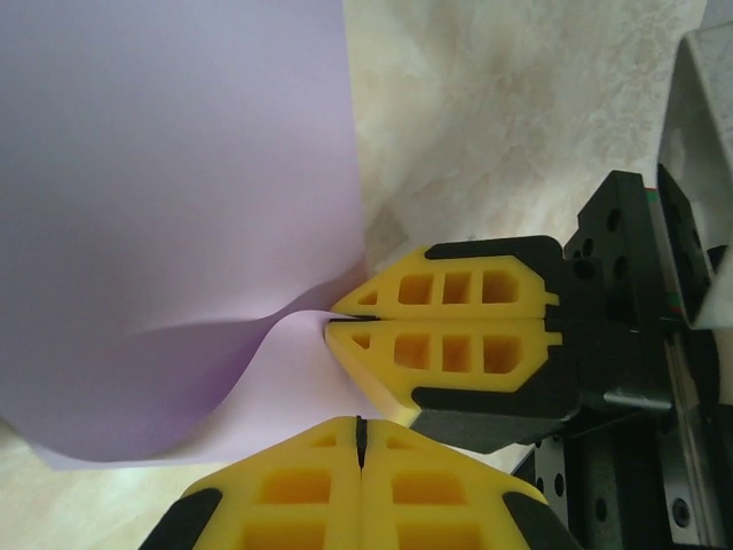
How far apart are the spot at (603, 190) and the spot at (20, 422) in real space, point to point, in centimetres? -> 16.0 cm
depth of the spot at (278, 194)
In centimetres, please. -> 11.8 cm
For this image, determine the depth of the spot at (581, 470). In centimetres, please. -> 13.2 cm
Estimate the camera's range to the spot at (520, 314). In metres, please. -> 0.119 m
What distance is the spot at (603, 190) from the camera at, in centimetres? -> 13.8 cm
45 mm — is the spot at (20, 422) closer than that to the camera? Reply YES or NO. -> NO
